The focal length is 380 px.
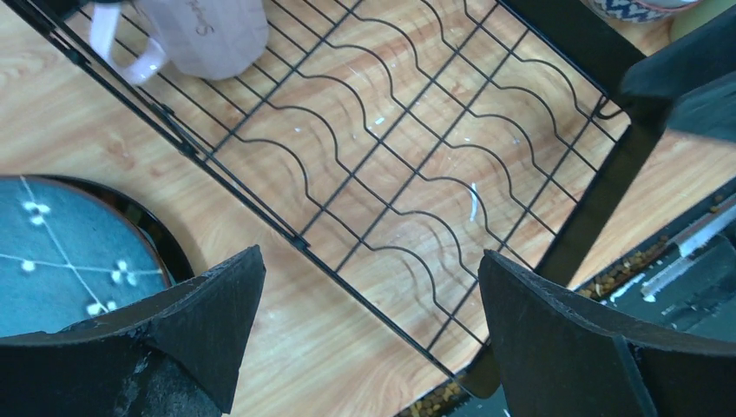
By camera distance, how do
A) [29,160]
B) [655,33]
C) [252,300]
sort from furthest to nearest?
[655,33], [29,160], [252,300]

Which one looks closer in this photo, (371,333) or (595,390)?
(595,390)

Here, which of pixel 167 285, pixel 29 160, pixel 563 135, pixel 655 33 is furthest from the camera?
pixel 655 33

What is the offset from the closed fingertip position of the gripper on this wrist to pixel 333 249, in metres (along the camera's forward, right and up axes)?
(0.152, -0.031, -0.013)

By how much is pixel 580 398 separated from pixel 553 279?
0.728 ft

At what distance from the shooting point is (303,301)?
292 mm

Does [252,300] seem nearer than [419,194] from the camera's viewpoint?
Yes

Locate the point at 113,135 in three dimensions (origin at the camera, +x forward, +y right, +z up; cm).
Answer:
(29.1, -20.5, 6.1)

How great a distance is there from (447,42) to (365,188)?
15.9 cm

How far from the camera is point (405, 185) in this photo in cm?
31.6

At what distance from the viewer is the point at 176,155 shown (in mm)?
296

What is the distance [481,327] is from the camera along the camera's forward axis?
1.011 feet

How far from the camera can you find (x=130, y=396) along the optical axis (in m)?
0.066

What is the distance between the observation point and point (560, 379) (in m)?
0.087

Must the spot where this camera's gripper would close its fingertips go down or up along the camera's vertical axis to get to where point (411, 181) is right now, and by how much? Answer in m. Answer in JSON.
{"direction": "up", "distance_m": 0.044}

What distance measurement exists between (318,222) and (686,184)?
0.351 m

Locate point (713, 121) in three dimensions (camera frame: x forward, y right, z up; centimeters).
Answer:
(14.8, 13.5, 3.6)

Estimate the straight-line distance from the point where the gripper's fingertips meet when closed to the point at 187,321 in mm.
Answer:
77

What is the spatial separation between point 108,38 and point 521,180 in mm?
319

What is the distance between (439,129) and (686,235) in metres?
0.258

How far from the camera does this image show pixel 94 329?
70 mm

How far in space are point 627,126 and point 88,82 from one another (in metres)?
0.462

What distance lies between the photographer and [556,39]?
0.332m

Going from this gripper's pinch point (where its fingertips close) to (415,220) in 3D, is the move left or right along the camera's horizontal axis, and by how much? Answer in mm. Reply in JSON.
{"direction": "right", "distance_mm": 35}

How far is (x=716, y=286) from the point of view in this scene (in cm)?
34.4

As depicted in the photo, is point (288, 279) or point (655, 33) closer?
point (288, 279)

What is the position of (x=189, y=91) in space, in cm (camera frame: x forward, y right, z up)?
(30.5, -15.2, 9.9)
